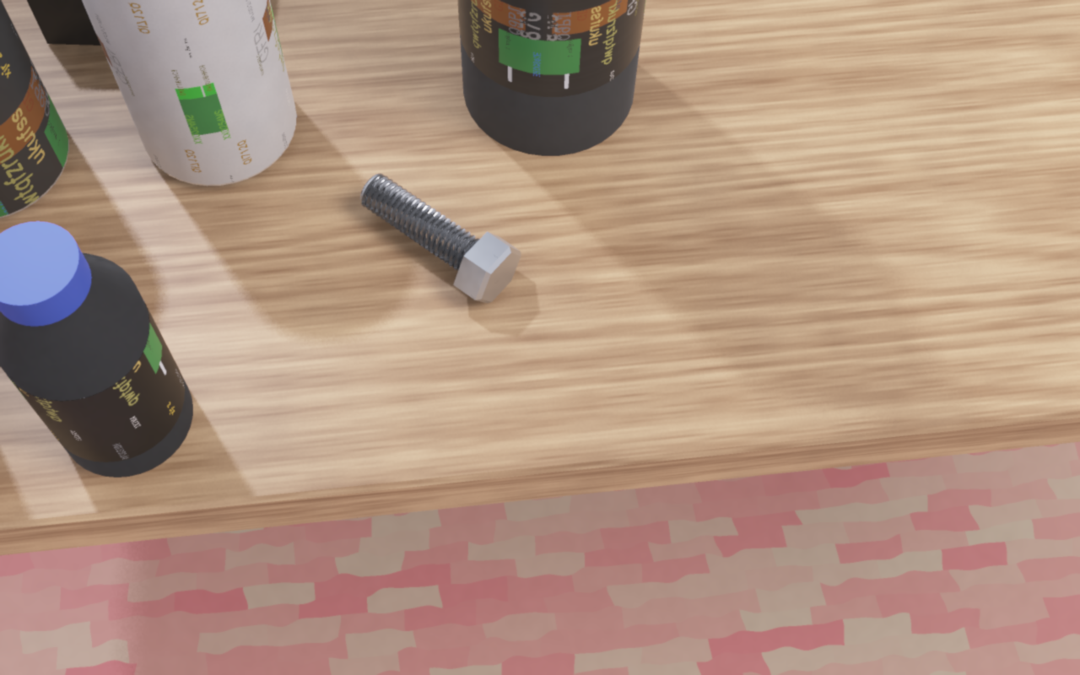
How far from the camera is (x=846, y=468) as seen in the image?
1.34 metres

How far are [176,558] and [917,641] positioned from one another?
73.6 centimetres

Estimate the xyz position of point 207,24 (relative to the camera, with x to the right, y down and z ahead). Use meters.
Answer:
(-0.119, -0.112, 0.461)

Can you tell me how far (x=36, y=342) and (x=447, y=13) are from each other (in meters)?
0.27

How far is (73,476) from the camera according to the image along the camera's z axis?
48.2cm

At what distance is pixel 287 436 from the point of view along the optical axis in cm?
49.0

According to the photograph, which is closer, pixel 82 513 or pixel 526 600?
pixel 82 513

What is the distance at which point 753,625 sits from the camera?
126.4cm

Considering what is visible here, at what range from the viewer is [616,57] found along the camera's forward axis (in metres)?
0.51

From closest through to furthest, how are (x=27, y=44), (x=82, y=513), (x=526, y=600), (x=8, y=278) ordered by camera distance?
(x=8, y=278) → (x=82, y=513) → (x=27, y=44) → (x=526, y=600)

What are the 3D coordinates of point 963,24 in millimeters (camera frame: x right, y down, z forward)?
(195, -144, 593)

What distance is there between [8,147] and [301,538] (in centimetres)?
84.4

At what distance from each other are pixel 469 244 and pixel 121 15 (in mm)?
152

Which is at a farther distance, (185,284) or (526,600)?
(526,600)

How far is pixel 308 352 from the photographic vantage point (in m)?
0.51

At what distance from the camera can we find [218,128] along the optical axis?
0.51 meters

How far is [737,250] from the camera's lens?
1.749 feet
